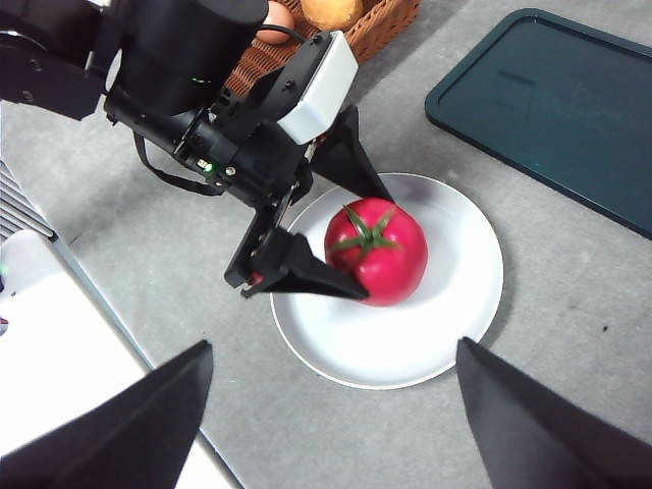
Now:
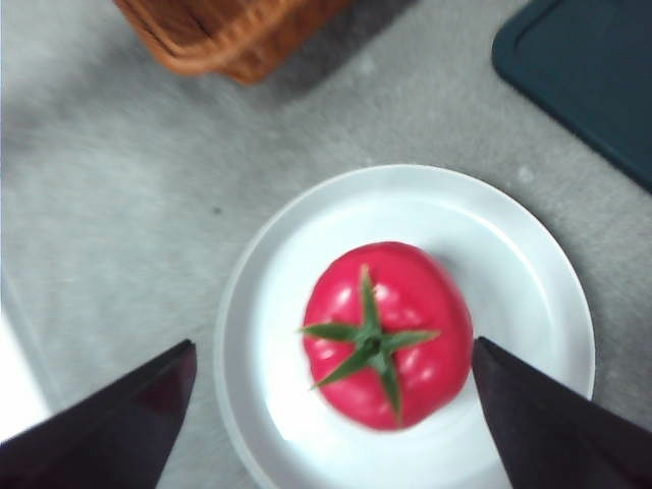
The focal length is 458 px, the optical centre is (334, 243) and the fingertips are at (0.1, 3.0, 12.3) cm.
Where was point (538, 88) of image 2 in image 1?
[455, 125]
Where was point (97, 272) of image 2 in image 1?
[173, 274]
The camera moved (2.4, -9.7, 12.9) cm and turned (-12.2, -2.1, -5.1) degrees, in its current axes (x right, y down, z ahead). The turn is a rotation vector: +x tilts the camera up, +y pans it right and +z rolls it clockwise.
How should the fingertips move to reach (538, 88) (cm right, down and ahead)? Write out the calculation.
In image 1: (455, 125)
Lens distortion: small
With the camera's turn undone = (455, 125) rotated by (12.2, 2.1, 5.1) degrees = (499, 25)
Shift in y = 25 - 88 = -63 px
Pixels from centre = 25 - 243 = -218 px
Depth = (focal length · move down - pixels from centre · move ahead) / shift = (458 · (-9.7) - (-218) · 12.9) / (-63) = (-4442.6 - (-2812.2)) / (-63) = -1630.4 / (-63) = 25.9 cm
Right of the camera = (x - centre x) · depth / focal length = (538 - 334) · 25.9 / 458 = 11.5 cm
Down from the camera = (y - centre y) · depth / focal length = (88 - 243) · 25.9 / 458 = -8.8 cm
From the fingertips = (right, down, depth) - fingertips = (11.5, -8.8, 25.9) - (0.1, 3.0, 12.3) = (11.4, -11.8, 13.6) cm
If I closed now, would that point be between the fingertips? no
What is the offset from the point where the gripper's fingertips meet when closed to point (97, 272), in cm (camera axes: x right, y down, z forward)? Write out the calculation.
In image 1: (173, 274)
Lens distortion: small
With the camera's turn undone = (173, 274) rotated by (12.2, 2.1, 5.1) degrees = (192, 163)
Shift in y = 163 - 272 = -109 px
Pixels from centre = 163 - 243 = -80 px
Depth = (focal length · move down - pixels from centre · move ahead) / shift = (458 · (-9.7) - (-80) · 12.9) / (-109) = (-4442.6 - (-1032)) / (-109) = -3410.6 / (-109) = 31.3 cm
Right of the camera ≈ -16.0 cm
Down from the camera ≈ 2.0 cm
From the fingertips = (right, down, depth) - fingertips = (-16.0, 2.0, 31.3) - (0.1, 3.0, 12.3) = (-16.1, -1.0, 19.0) cm
If I closed now, would that point be between the fingertips? no
